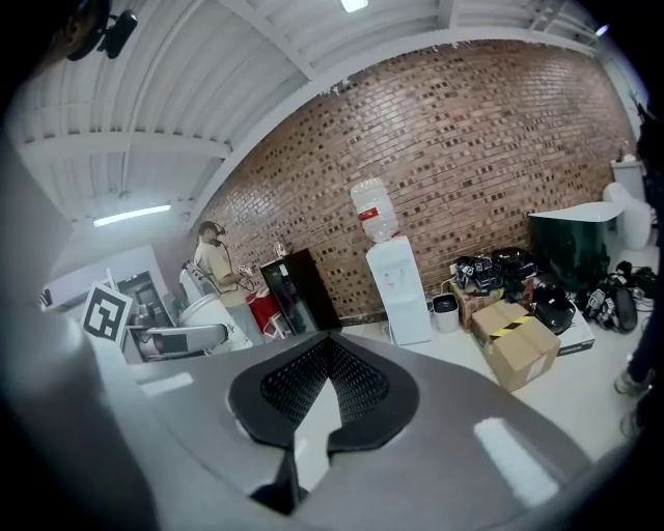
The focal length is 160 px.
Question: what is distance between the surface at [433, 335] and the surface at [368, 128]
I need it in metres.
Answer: 1.845 metres

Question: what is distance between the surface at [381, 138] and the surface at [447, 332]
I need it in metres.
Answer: 1.692 metres

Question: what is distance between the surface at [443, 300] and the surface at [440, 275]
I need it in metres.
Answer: 0.226 metres

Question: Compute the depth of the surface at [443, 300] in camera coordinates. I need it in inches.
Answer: 46.8 inches

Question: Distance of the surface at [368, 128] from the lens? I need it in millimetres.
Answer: 1098 millimetres

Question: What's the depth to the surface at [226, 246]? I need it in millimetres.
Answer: 2284 millimetres

